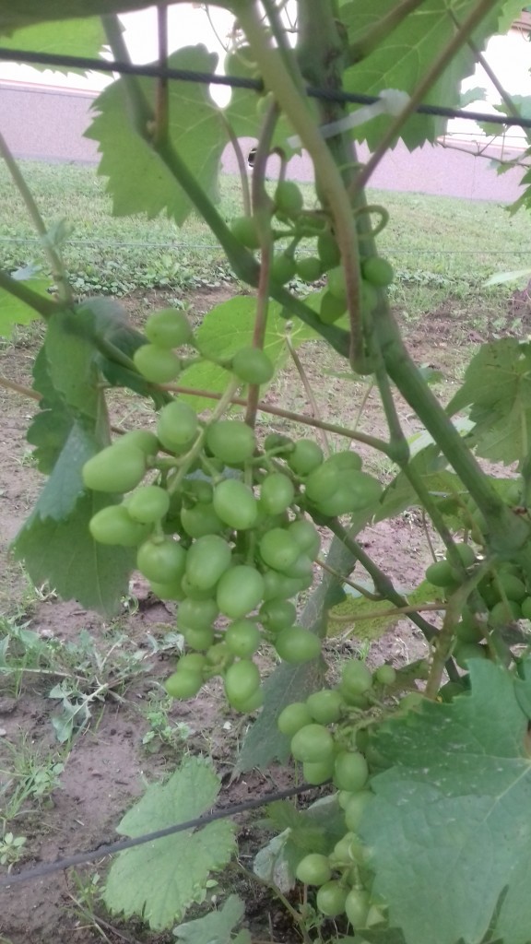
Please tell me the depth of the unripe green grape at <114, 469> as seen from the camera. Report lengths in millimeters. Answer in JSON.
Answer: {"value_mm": 355}
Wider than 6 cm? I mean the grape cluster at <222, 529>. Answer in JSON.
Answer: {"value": true}
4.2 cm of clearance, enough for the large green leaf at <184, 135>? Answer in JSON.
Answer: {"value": false}
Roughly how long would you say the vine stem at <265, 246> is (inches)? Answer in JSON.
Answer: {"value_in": 4.3}
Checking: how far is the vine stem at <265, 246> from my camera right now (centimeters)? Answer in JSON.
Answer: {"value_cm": 37.5}
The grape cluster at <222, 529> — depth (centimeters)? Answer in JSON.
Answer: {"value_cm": 37.9}
